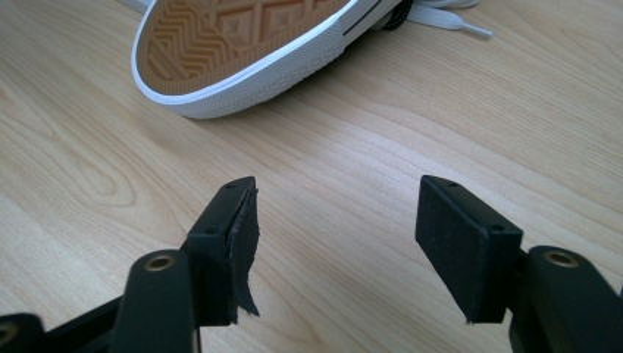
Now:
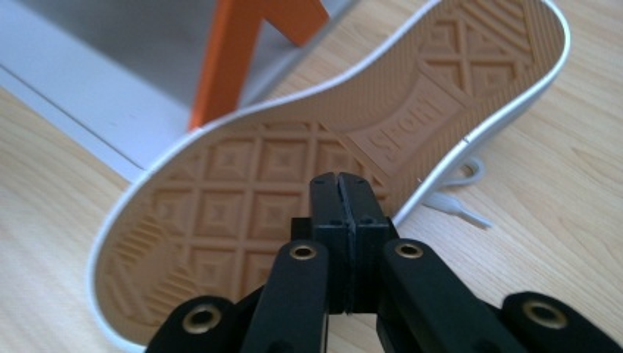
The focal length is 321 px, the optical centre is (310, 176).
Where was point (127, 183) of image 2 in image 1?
hidden
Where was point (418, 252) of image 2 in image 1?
on the gripper
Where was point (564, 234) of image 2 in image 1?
[566, 41]
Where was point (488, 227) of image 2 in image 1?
[489, 39]
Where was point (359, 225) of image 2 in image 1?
out of view
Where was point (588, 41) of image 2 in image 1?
out of view
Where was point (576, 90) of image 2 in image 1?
out of view
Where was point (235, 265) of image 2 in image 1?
[255, 17]
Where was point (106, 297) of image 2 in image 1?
[149, 70]
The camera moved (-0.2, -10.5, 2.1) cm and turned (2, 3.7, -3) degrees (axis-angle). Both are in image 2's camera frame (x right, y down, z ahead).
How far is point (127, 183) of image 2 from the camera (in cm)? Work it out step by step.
In image 1: hidden, so can't triangulate
Estimated depth ≈ 19.0 cm
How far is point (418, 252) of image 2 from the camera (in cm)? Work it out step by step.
In image 1: it moves with the camera, so can't triangulate
Estimated depth ≈ 7.1 cm
